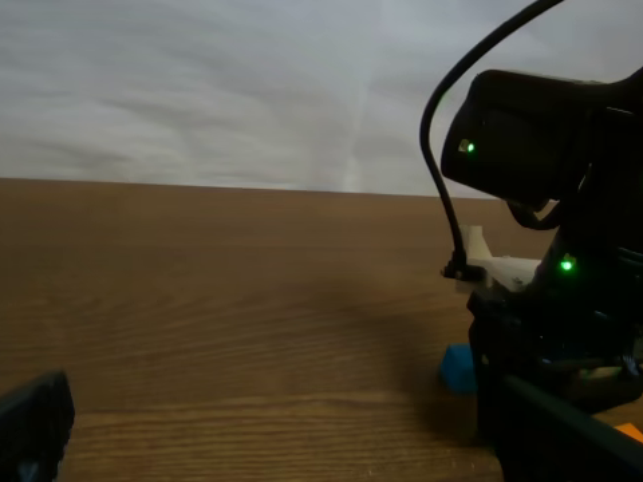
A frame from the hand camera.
<question>Please tell me the depth of the point at (453, 260) as seen from the camera. A rough figure will do. Reply in plain English.</question>
<answer>The camera sees the point at (453, 260) at a depth of 339 millimetres.</answer>
<question>Compute the depth of the point at (462, 289) in camera coordinates. A rough figure will do. Reply in plain English.</question>
<answer>The point at (462, 289) sits 349 millimetres from the camera.</answer>
<question>In this picture, how far from the camera is the point at (326, 406)? A rough figure will do. Reply in plain English.</question>
<answer>From the look of it, the point at (326, 406) is 321 millimetres from the camera.</answer>
<question>closer one? the point at (236, 48) / the point at (188, 291)
Reply in plain English.</question>
<answer>Of the point at (236, 48) and the point at (188, 291), nearest the camera position is the point at (188, 291).</answer>
<question>distance between the point at (236, 48) and the point at (161, 166)? A rough figure will do. Reply in plain English.</question>
<answer>The vector from the point at (236, 48) to the point at (161, 166) has a length of 190 millimetres.</answer>
